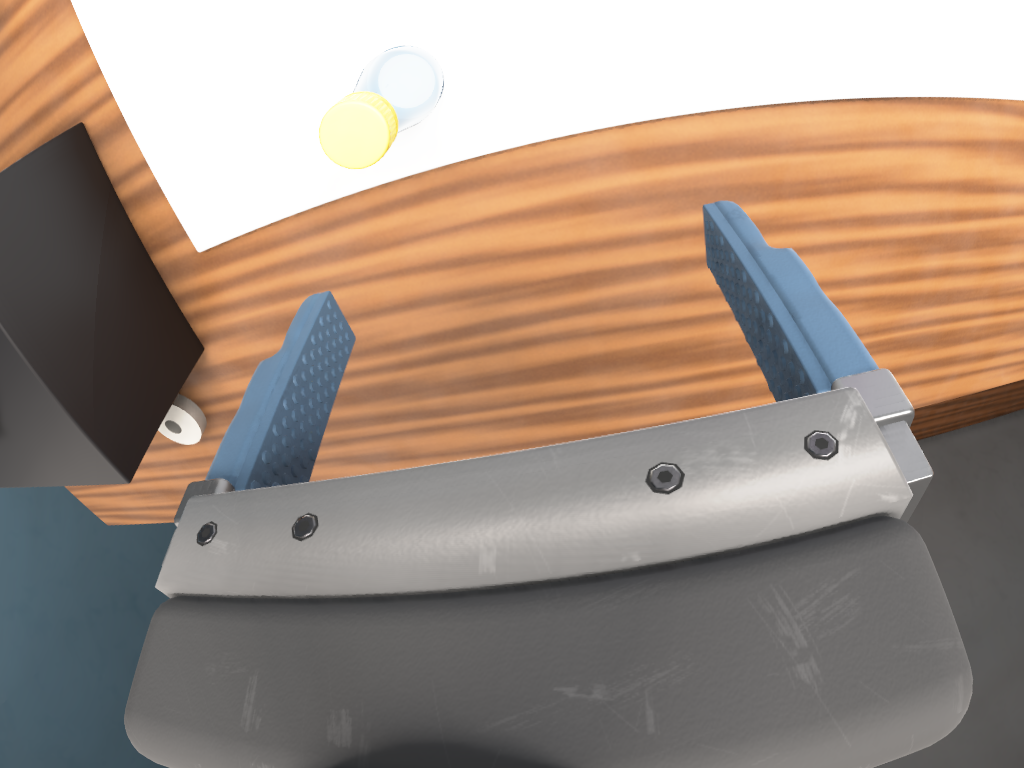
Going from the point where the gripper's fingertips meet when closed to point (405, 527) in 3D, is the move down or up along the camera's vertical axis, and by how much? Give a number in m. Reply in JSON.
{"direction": "down", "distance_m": 0.051}

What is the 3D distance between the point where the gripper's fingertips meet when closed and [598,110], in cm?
12.6

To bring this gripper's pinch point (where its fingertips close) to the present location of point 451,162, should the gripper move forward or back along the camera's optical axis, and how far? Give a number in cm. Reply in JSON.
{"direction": "forward", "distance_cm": 9.3}

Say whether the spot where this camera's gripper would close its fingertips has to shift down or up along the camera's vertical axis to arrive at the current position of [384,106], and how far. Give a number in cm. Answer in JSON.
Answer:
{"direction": "up", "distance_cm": 5.5}

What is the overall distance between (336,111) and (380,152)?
20 mm

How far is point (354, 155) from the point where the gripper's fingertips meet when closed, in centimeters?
6.5

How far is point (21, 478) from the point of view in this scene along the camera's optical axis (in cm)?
25.6

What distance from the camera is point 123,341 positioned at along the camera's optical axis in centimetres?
25.3

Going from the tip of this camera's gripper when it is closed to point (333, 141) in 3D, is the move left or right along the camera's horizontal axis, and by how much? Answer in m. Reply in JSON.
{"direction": "left", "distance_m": 0.057}

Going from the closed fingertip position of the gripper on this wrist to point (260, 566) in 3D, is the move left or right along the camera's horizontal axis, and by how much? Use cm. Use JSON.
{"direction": "left", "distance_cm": 3.7}

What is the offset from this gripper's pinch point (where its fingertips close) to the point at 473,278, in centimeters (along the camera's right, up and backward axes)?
(-2.3, 2.7, -14.6)

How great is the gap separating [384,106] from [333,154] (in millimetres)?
22

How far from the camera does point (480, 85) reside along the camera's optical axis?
8.54 inches

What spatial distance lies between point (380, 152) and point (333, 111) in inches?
0.80

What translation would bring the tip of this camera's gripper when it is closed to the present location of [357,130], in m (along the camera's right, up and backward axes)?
(-0.049, 0.046, 0.003)

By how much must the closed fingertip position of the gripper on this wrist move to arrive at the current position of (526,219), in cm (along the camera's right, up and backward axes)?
(0.7, 5.4, -12.0)

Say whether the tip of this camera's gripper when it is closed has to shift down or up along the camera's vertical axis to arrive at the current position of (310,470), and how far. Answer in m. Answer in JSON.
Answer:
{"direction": "down", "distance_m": 0.054}

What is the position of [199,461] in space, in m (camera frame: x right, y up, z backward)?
(-0.284, -0.070, -0.424)

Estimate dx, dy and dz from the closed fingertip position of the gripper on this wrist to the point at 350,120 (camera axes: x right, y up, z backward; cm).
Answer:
(-5.1, 4.9, 0.6)

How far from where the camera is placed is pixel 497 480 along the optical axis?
69 mm
